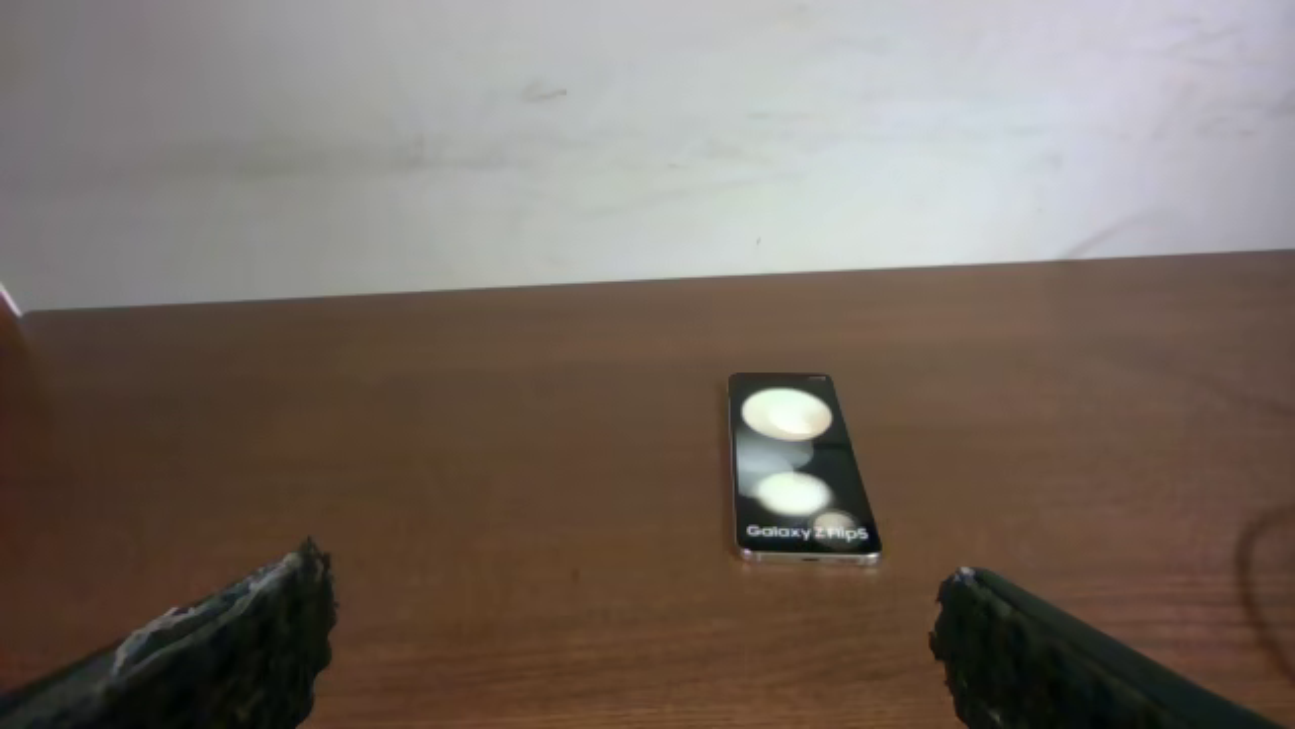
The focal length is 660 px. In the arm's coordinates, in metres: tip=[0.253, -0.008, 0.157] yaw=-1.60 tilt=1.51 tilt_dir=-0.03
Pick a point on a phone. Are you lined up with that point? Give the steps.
Phone: pixel (802, 513)
Spot straight below the gripper: below the image
Offset right in the image: about 0.073 m
Offset up in the image: about 0.194 m
Image right, in the arm's axes = (cos(yaw), sin(yaw)) = (cos(-1.60), sin(-1.60)) = (-0.029, -1.000)
Image up, in the arm's axes = (-sin(yaw), cos(yaw)) = (1.000, -0.029)
Move = offset right * image right + offset up * image up = 0.073 * (-0.029, -1.000) + 0.194 * (1.000, -0.029) = (0.192, -0.079) m
Target = tip + move = (0.253, -0.008) + (0.192, -0.079) = (0.445, -0.087) m
Length of the move = sqrt(0.192^2 + (-0.079)^2) = 0.208 m
Lined up (within 0.02 m)? 0.208 >= 0.02, so no
